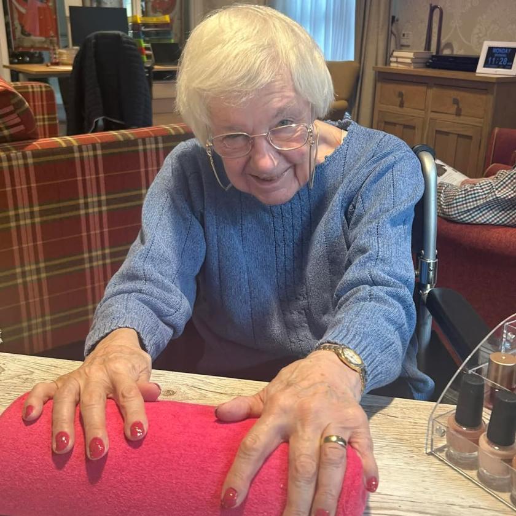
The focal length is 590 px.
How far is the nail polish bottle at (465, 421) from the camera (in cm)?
65.7
